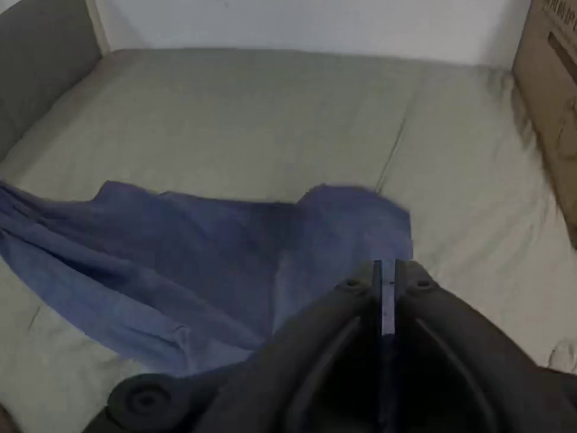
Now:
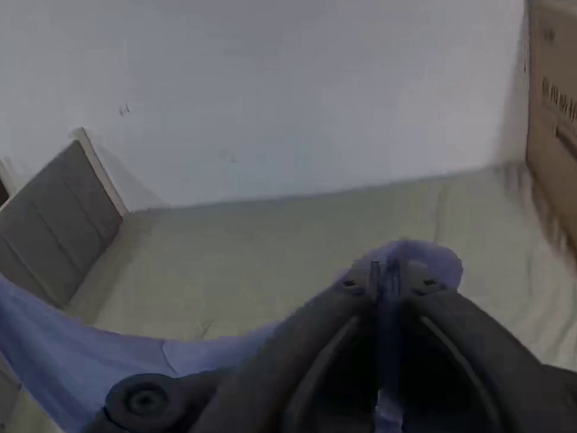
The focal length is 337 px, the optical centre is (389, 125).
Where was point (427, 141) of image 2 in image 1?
[421, 23]
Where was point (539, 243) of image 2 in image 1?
[508, 139]
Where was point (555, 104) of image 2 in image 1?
[553, 11]
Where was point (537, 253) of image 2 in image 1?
[504, 146]
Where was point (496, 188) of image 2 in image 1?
[477, 85]
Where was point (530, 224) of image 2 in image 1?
[503, 121]
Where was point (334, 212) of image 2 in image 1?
[313, 70]
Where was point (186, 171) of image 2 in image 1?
[177, 12]
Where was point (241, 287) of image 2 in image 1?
[206, 119]
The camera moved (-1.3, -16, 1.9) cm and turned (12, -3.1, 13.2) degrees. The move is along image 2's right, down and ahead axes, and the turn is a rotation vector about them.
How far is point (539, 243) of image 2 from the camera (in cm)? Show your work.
In image 1: (508, 139)
Lens distortion: too large to triangulate
Estimated depth ≈ 72.3 cm
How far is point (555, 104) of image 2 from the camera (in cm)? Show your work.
In image 1: (553, 11)
Lens distortion: too large to triangulate
Estimated depth ≈ 75.5 cm
